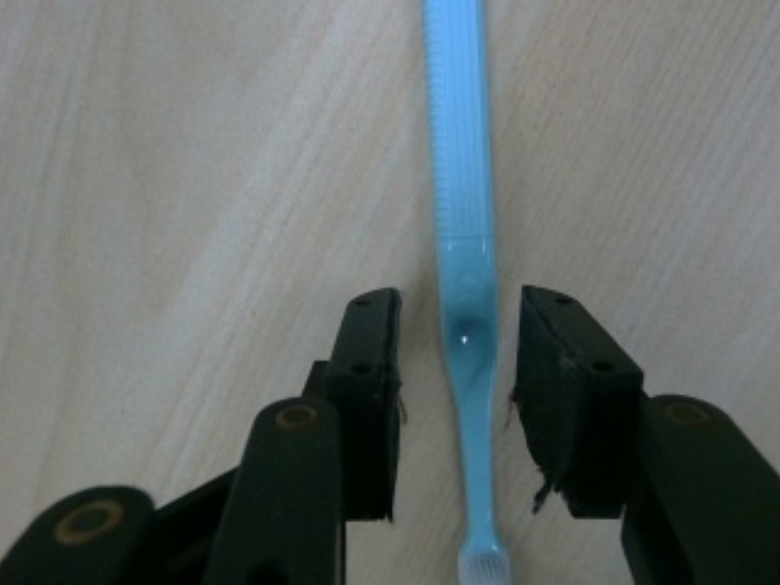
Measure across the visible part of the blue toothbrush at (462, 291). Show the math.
Actual size ≈ 1.1 cm
Edge pixels: (439, 293), (495, 290)
Apparent size = √((495 − 439)² + (293 − 290)²) = 56 px
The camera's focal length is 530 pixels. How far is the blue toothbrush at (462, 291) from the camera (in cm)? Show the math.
Depth = focal length × actual size / apparent size = 530 × 1.1 / 56 = 10.4 cm
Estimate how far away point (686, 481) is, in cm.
5.6
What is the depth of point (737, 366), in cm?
12.6
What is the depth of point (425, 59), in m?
0.115
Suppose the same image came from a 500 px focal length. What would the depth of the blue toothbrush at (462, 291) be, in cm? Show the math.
Depth = focal length × actual size / apparent size = 500 × 1.1 / 56 = 9.8 cm
